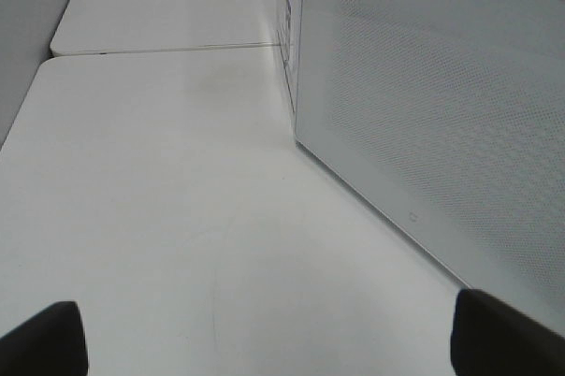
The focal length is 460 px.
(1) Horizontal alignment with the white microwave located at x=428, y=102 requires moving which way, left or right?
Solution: Right for the white microwave located at x=428, y=102.
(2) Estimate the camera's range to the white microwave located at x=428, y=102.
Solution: Looks like 35.9 cm.
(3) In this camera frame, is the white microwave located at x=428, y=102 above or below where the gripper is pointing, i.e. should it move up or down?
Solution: Needs to go up.
